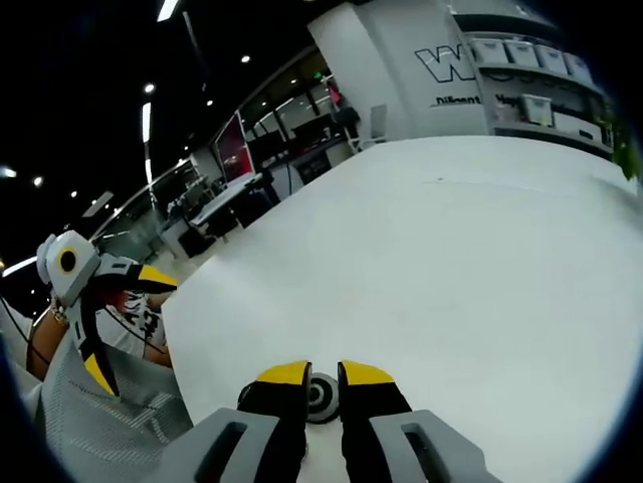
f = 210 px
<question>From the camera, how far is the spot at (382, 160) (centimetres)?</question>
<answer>69.3</answer>
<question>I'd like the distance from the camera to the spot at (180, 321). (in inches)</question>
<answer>13.2</answer>
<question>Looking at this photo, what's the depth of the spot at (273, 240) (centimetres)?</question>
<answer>45.1</answer>
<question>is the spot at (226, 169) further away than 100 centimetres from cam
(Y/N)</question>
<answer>N</answer>
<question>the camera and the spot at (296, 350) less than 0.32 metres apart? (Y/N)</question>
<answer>Y</answer>
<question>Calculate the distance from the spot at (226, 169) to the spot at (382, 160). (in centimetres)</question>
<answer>63.1</answer>
